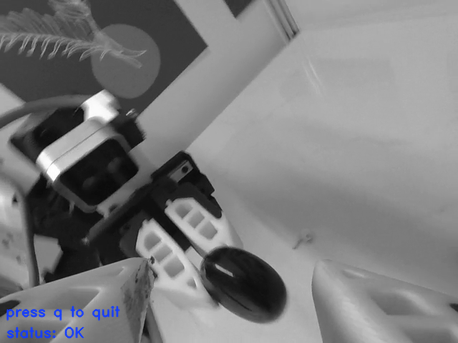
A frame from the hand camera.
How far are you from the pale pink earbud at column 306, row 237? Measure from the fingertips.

28.6 centimetres

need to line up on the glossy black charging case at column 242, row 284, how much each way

0.6 centimetres right, then 3.3 centimetres down

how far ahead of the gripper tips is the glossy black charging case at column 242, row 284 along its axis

2.4 centimetres

